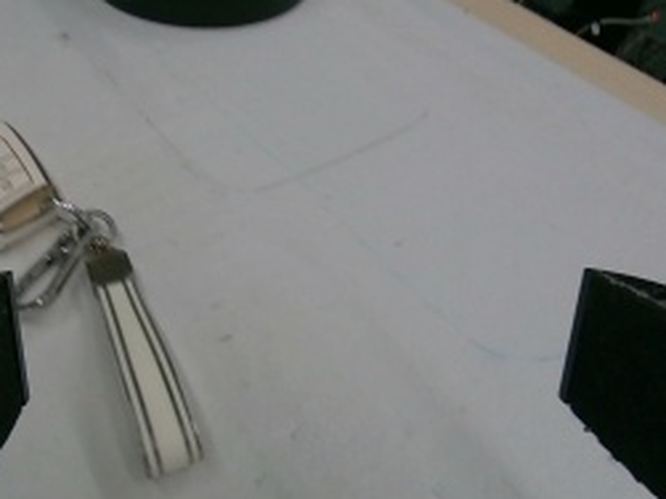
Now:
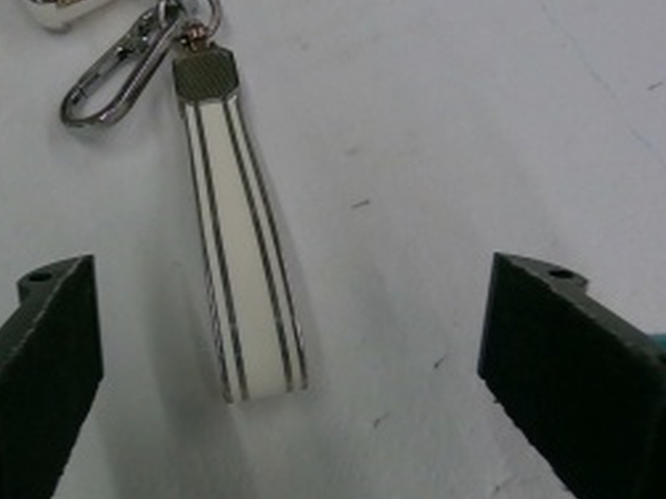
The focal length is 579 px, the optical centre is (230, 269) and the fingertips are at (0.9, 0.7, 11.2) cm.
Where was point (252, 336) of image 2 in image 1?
[162, 428]
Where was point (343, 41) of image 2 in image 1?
[200, 238]
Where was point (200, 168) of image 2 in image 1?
[112, 325]
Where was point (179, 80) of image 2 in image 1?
[91, 273]
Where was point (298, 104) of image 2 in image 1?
[175, 281]
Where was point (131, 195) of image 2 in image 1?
[63, 353]
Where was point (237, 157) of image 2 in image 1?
[137, 315]
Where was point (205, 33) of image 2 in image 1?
[106, 242]
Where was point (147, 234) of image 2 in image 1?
[76, 379]
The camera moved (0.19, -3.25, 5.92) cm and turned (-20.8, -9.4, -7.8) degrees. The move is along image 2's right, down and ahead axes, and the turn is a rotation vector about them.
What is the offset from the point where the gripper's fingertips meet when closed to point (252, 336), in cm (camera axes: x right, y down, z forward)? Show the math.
Same point in image 1: (162, 428)
Lens distortion: small
Corrected for the turn = (162, 428) rotated by (20.8, 9.4, 7.8) degrees = (253, 210)
Parallax in y = 210 − 336 = -126 px
Pixels from centre = 210 − 269 = -59 px
Depth = (focal length × move down − pixels from centre × move ahead) ÷ parallax = (579 × (-3.25) − (-59) × 5.92) ÷ (-126) = (-1881.75 − (-349.28)) ÷ (-126) = -1532.47 ÷ (-126) = 12.2 cm
Right of the camera = (x − centre x) × depth ÷ focal length = (252 − 230) × 12.2 ÷ 579 = 0.5 cm
Down from the camera = (y − centre y) × depth ÷ focal length = (336 − 269) × 12.2 ÷ 579 = 1.4 cm
From the fingertips = (right, down, depth) − fingertips = (0.5, 1.4, 12.2) − (0.9, 0.7, 11.2) = (-0.4, 0.7, 1.0) cm
Between the fingers? maybe
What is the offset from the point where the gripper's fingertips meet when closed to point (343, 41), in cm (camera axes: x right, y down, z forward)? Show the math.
Same point in image 1: (200, 238)
Lens distortion: small, but there's too little parallax to triangulate reliably
Depth by eye ≈ 16.0 cm
Right of the camera = (x − centre x) × depth ÷ focal length = (343 − 230) × 16.0 ÷ 579 = 3.1 cm
Down from the camera = (y − centre y) × depth ÷ focal length = (41 − 269) × 16.0 ÷ 579 = -6.3 cm
From the fingertips = (right, down, depth) − fingertips = (3.1, -6.3, 16.0) − (0.9, 0.7, 11.2) = (2.2, -7.0, 4.8) cm
Between the fingers? no
